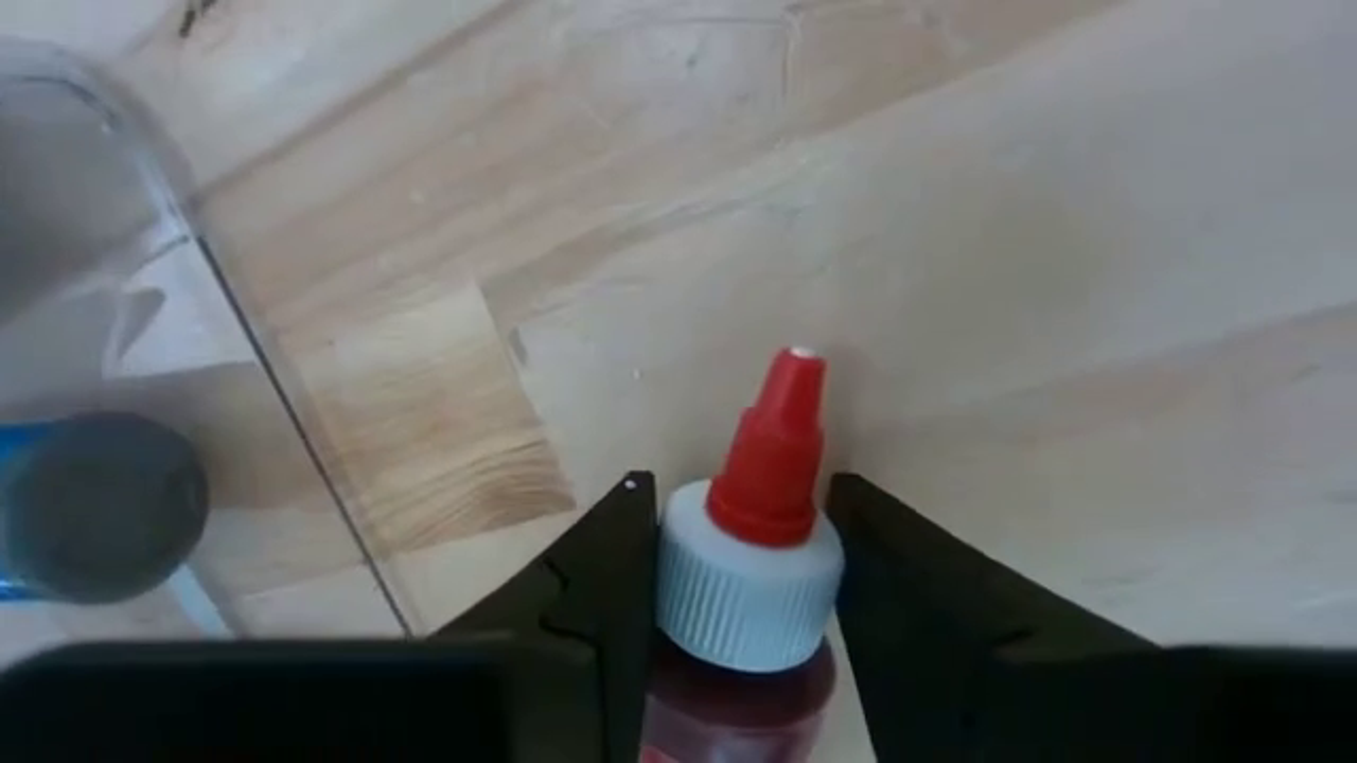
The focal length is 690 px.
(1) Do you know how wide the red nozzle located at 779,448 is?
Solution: 1.3 centimeters
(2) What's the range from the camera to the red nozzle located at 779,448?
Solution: 9.1 centimeters
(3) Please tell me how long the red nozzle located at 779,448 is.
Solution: 2.8 centimeters
